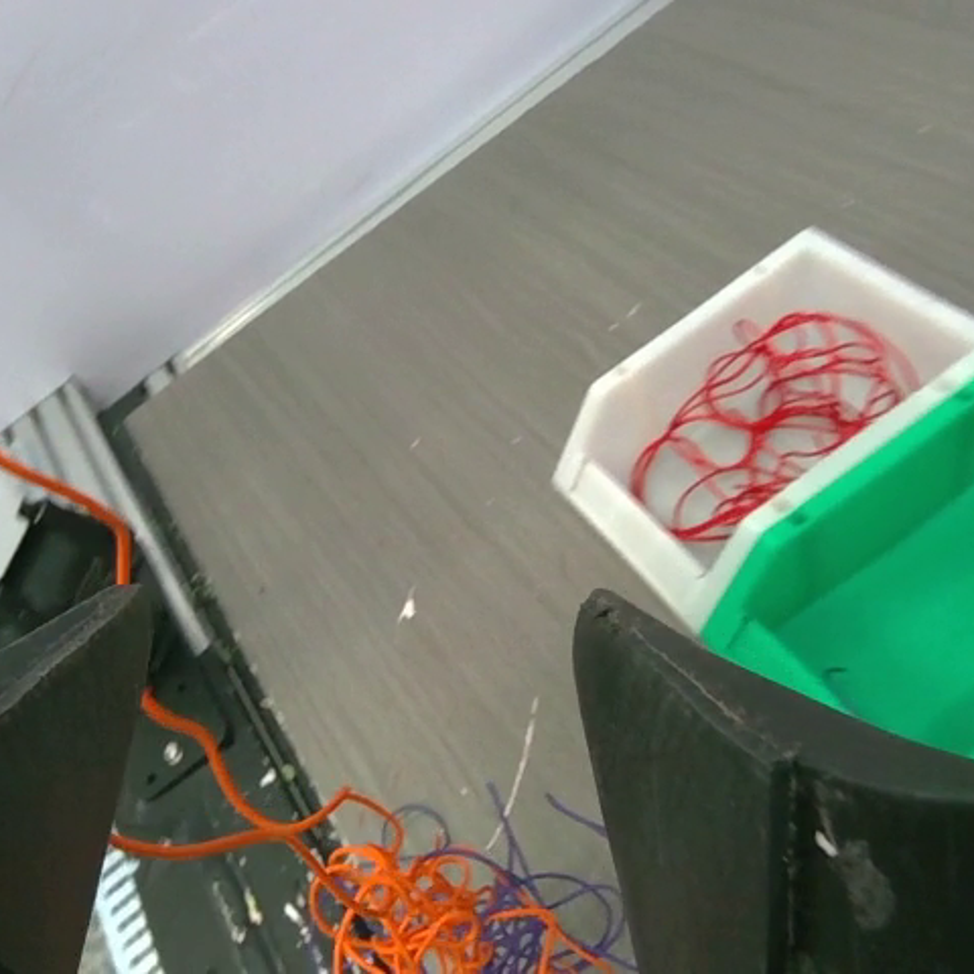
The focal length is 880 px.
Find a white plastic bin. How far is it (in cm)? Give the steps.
Location: (816, 274)
Opposite edges: (609, 542), (898, 277)
Apparent span = √((898 - 609)² + (542 - 277)²) = 392 px
Physical span ≈ 18.5 cm
Distance = focal length × physical span / apparent span = 880 × 18.5 / 392 = 41.5 cm
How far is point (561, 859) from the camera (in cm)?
41.4
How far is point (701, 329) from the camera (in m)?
0.45
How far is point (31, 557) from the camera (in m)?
0.46
